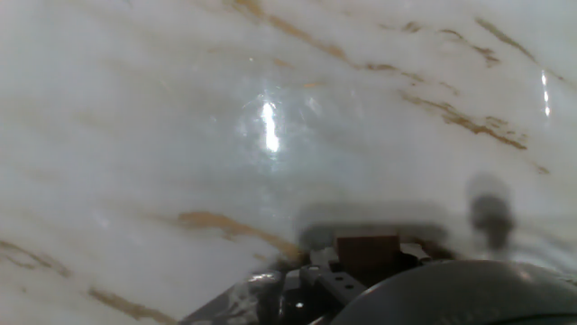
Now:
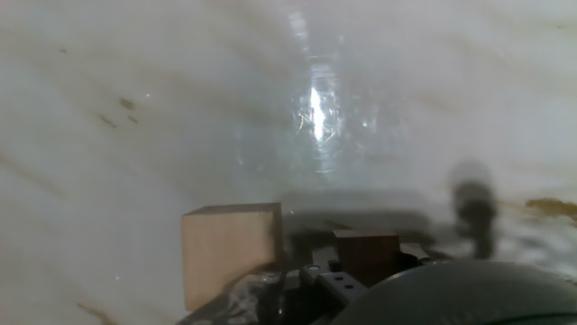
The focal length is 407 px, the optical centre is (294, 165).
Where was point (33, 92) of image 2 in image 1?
out of view
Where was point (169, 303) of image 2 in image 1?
out of view
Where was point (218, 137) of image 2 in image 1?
out of view
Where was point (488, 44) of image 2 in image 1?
[144, 67]
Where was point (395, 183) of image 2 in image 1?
[55, 199]
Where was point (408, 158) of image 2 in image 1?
[68, 175]
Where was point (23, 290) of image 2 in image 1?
out of view
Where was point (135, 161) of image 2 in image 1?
out of view
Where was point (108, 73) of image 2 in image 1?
out of view
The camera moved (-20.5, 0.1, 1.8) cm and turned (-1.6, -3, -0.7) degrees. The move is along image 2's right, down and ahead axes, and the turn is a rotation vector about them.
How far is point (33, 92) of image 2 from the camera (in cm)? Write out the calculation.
Same point in image 1: out of view, so can't triangulate
Depth ≈ 26.7 cm
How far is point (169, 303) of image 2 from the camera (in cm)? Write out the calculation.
Same point in image 1: out of view, so can't triangulate
Depth ≈ 26.2 cm
